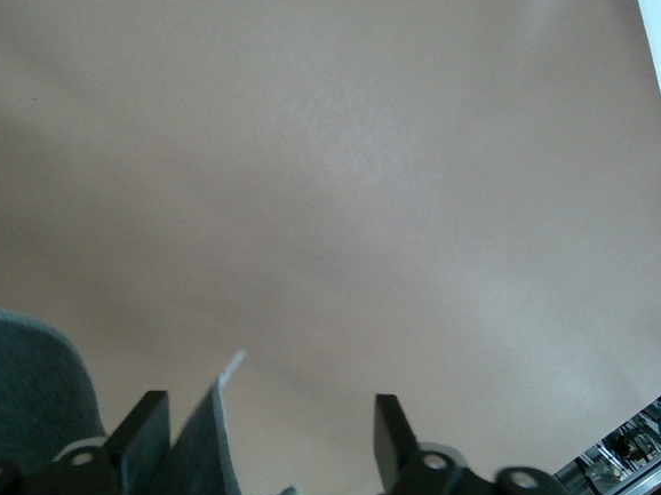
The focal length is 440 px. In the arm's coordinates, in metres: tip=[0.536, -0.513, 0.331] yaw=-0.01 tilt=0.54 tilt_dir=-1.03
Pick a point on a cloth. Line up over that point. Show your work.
Cloth: pixel (200, 465)
Where the gripper would land: (186, 158)
Offset right in the picture: about -0.026 m (measured parallel to the ground, though from here the point appears right of the landing spot)
Offset up in the picture: about 0.008 m (measured parallel to the ground, though from here the point appears below the landing spot)
Picture right, in the arm's axes = (cos(yaw), sin(yaw)) = (cos(-0.01), sin(-0.01)) = (1.000, -0.010)
Picture up, in the arm's axes = (-sin(yaw), cos(yaw)) = (0.010, 1.000)
Move = offset right * picture right + offset up * picture up = -0.026 * (1.000, -0.010) + 0.008 * (0.010, 1.000) = (-0.026, 0.008) m
Target = tip + move = (0.536, -0.513) + (-0.026, 0.008) = (0.510, -0.505) m
Length of the move = sqrt((-0.026)^2 + 0.008^2) = 0.027 m
Already lined up (within 0.02 m)? 0.027 >= 0.02, so no
